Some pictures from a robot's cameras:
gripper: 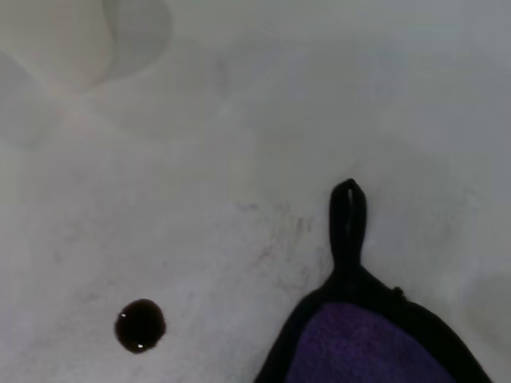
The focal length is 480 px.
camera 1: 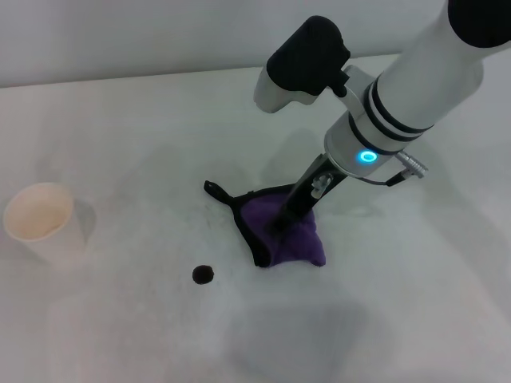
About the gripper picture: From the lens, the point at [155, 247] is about 268 millimetres away.
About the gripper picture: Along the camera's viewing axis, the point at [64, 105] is 308 millimetres out.
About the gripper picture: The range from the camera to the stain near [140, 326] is 254 millimetres.
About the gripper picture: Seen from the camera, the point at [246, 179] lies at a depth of 281 millimetres.
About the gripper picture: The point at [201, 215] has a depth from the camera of 274 millimetres.
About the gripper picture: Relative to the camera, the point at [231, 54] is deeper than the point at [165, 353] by 70 millimetres.
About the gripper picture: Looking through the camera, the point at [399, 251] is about 259 millimetres away.
